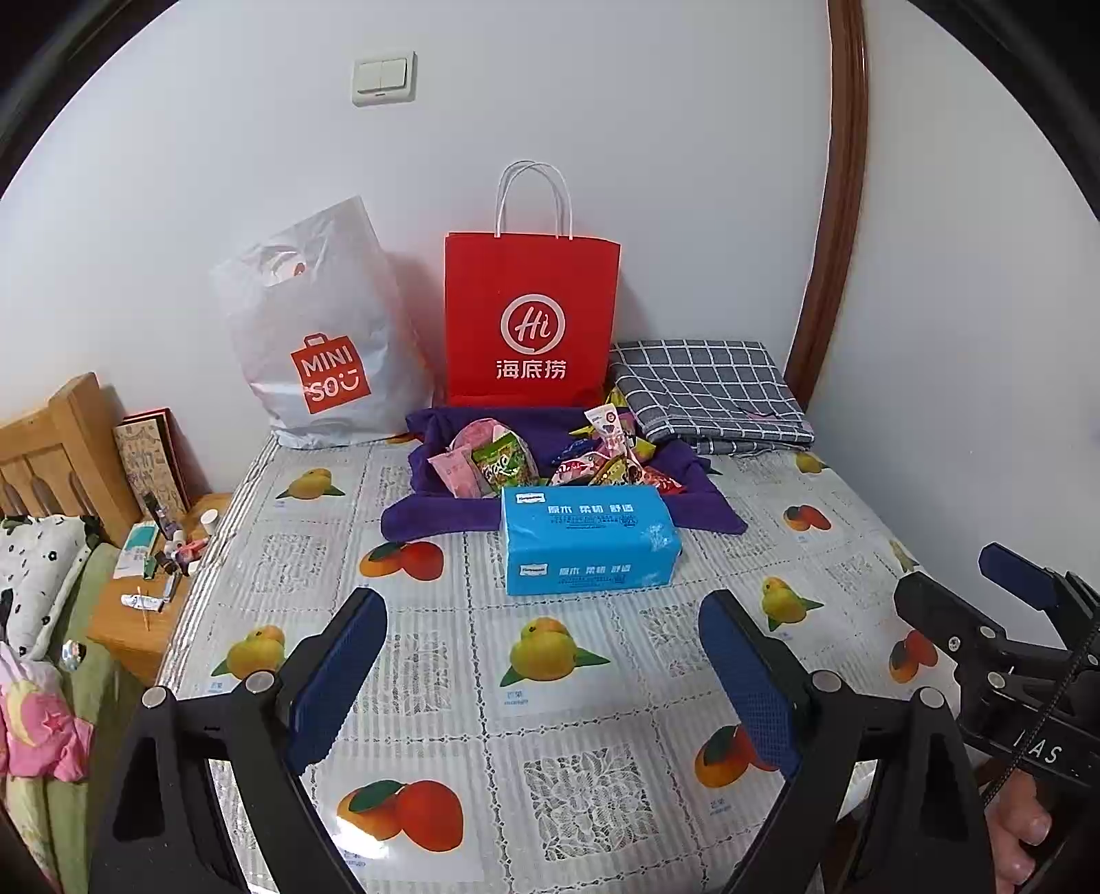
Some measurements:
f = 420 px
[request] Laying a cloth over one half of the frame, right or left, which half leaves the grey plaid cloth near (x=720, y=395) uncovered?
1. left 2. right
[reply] 1
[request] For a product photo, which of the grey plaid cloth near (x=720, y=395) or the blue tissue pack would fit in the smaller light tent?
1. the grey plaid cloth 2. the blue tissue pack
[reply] 2
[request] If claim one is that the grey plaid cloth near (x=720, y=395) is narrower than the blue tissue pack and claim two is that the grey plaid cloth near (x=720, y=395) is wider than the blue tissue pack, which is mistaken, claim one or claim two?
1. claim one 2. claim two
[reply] 1
